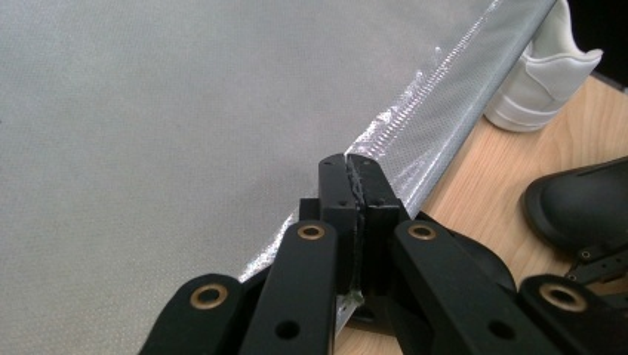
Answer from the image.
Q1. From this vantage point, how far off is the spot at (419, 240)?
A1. About 71 mm.

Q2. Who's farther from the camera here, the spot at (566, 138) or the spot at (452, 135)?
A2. My answer is the spot at (566, 138).

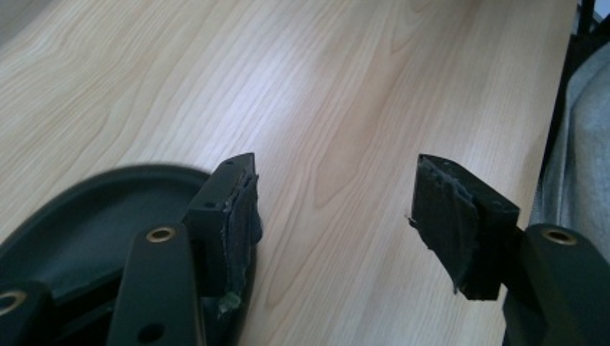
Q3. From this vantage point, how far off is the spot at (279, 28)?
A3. About 212 mm.

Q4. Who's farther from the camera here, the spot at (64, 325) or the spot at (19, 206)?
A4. My answer is the spot at (19, 206).

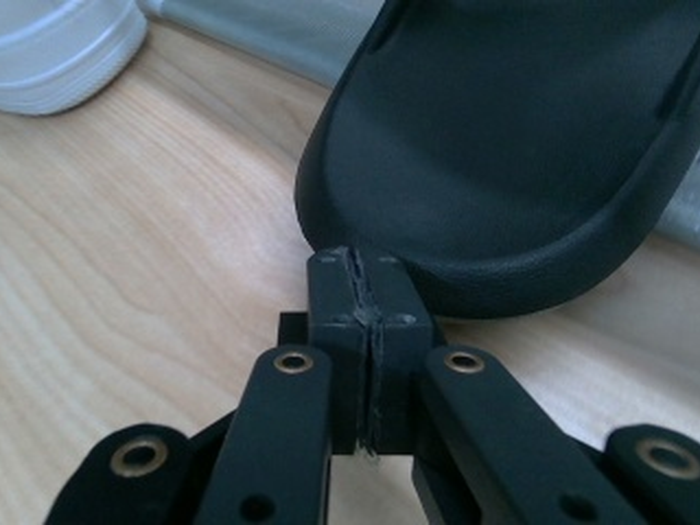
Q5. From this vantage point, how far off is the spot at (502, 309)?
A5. About 96 mm.

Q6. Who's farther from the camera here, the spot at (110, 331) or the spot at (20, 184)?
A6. My answer is the spot at (20, 184).

